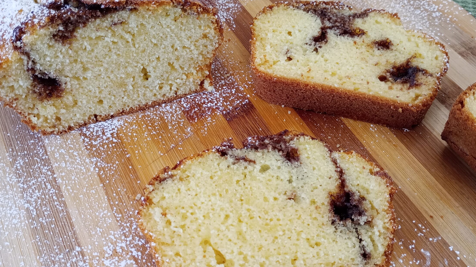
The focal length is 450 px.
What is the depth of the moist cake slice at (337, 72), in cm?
24.8
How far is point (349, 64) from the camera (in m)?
0.24
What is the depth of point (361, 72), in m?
0.24
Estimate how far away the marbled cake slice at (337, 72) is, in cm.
24.8
